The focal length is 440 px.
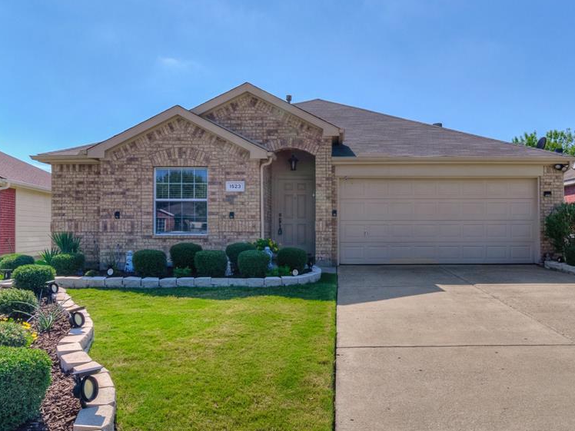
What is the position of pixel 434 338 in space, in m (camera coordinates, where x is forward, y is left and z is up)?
(5.32, -1.77, -1.47)

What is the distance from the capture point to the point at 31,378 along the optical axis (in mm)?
3091

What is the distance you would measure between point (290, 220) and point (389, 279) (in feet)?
12.8

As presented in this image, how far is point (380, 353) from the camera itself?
4851mm

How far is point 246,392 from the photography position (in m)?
3.82

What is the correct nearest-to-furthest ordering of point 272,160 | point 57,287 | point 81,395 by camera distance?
point 81,395 < point 57,287 < point 272,160

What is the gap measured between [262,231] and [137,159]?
349cm

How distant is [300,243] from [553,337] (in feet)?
25.8

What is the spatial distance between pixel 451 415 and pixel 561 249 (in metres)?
9.65

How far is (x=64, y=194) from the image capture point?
11559 mm

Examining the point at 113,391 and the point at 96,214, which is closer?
the point at 113,391

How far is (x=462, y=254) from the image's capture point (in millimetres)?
11670

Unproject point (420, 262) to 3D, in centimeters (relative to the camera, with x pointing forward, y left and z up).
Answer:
(1170, -355, -124)

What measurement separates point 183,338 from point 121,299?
3.00m

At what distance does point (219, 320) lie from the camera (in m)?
6.08

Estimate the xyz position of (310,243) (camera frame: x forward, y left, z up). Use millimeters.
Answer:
(12556, -650, -793)

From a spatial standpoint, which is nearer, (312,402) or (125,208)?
(312,402)

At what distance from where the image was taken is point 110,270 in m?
9.49

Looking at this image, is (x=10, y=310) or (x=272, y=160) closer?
(x=10, y=310)

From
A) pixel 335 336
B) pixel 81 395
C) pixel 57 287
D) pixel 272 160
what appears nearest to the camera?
pixel 81 395

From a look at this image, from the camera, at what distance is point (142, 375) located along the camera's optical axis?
165 inches

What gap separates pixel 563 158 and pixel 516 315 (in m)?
6.94

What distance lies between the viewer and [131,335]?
5447 mm
